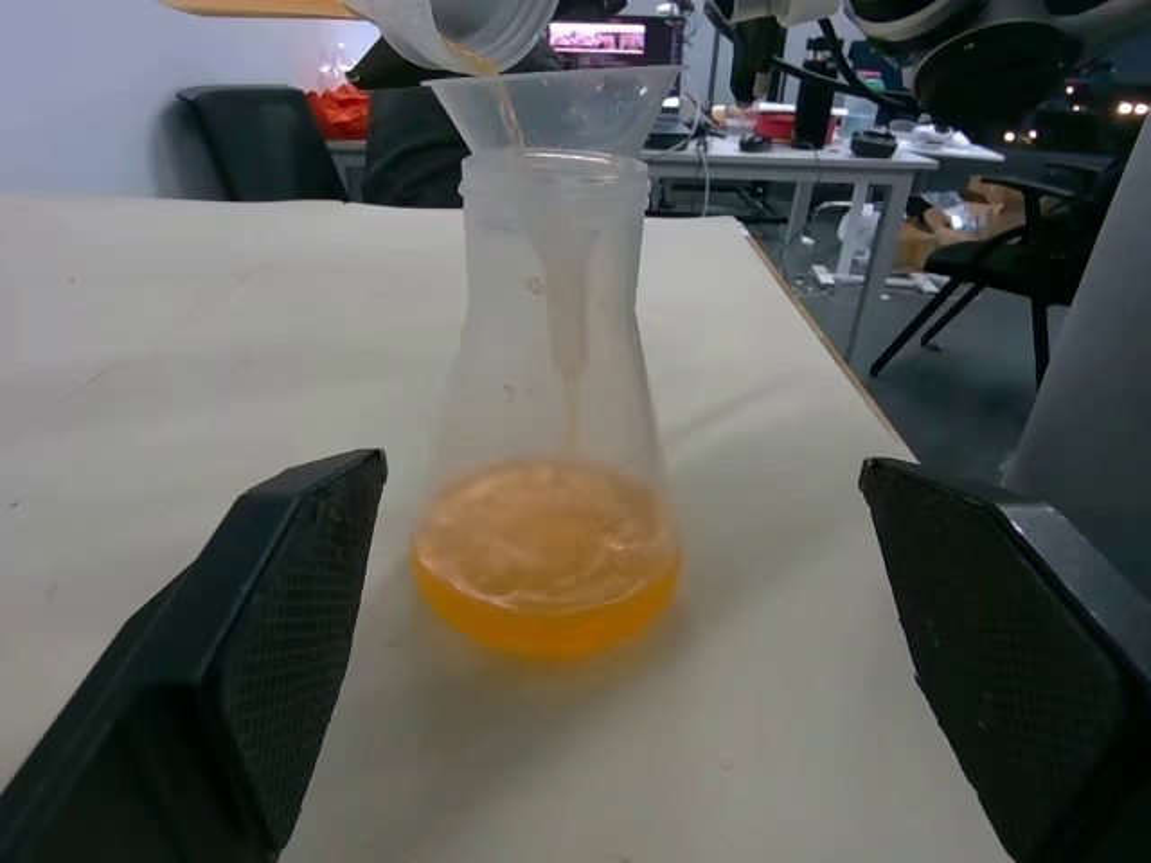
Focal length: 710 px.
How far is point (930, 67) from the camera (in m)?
0.30
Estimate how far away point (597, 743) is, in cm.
18.0
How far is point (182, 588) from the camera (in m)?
0.07
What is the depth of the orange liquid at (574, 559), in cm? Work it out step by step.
Real size ≈ 8.3 cm
Endpoints: (412, 559), (680, 559)
Size in the image = 680 − 412 = 268 px
Depth = focal length × real size / size in the image = 710 × 8.3 / 268 = 22.0 cm
